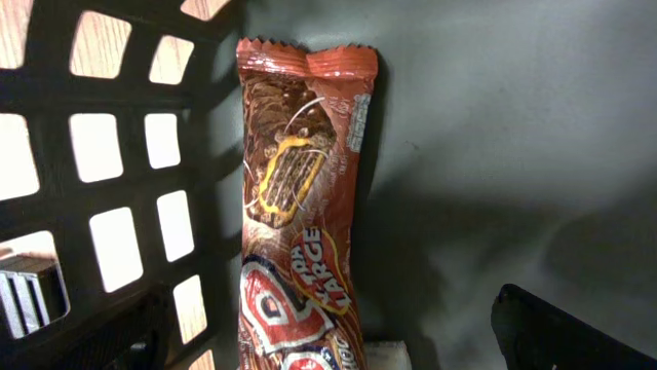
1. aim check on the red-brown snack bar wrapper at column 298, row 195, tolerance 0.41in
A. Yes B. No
B. No
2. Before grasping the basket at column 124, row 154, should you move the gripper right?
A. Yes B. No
B. No
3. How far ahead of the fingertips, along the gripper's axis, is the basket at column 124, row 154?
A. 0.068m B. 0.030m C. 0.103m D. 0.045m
B. 0.030m
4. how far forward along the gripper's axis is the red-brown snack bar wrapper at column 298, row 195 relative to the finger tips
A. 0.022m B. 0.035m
A. 0.022m
